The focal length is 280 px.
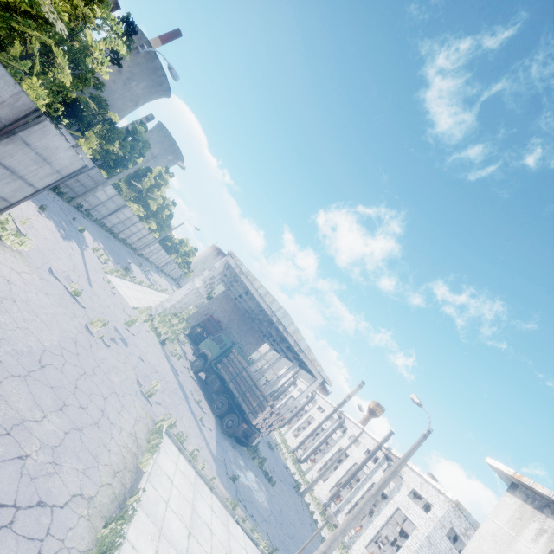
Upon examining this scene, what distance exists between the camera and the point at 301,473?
3734 centimetres

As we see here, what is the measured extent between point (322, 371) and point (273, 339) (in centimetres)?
1073

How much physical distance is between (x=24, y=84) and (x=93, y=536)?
13270 millimetres

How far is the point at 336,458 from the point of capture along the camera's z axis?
28.3 meters

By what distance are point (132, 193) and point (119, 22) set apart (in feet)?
87.8

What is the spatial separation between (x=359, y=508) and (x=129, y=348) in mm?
12864

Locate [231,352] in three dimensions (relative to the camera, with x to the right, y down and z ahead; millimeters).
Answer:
(-3620, 6033, 22062)

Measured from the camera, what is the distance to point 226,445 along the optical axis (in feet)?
54.4

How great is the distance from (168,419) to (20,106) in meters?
11.1

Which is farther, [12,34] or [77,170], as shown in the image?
[12,34]

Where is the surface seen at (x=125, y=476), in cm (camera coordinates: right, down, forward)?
(-381, 503, 699)

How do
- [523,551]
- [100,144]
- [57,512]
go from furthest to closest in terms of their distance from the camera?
[100,144] → [523,551] → [57,512]

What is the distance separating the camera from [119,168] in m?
29.3

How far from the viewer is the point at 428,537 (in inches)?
1006

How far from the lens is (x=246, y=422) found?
60.2 ft

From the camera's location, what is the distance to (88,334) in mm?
10500

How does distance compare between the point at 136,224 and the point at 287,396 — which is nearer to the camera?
the point at 136,224

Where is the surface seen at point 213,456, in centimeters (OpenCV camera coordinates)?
(-308, 868, 1339)

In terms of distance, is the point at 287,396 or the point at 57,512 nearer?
the point at 57,512

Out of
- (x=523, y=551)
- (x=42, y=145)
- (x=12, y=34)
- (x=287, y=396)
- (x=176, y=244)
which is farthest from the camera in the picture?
(x=176, y=244)

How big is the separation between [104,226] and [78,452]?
32425 mm

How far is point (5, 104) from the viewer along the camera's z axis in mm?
7223

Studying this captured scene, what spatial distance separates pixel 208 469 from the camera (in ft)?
38.7
